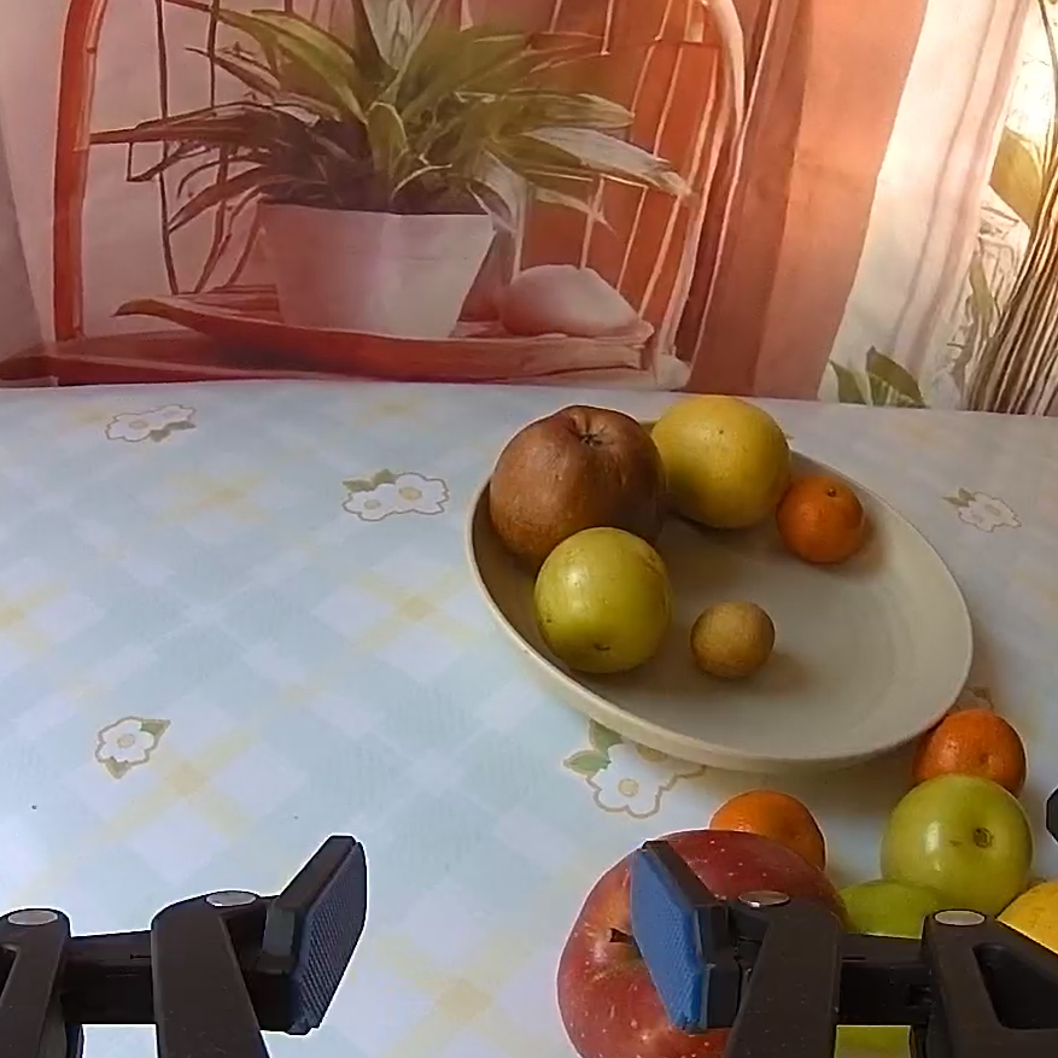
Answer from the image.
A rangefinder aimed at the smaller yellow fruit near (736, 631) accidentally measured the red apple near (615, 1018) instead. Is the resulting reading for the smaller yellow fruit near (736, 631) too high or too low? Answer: Too low.
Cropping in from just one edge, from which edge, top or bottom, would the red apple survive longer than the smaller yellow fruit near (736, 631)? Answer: Top.
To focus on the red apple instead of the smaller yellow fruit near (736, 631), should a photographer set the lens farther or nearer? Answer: Nearer.
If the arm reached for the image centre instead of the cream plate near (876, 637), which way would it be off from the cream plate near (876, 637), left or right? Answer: Left.
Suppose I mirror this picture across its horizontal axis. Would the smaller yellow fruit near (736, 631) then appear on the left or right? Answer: Right.
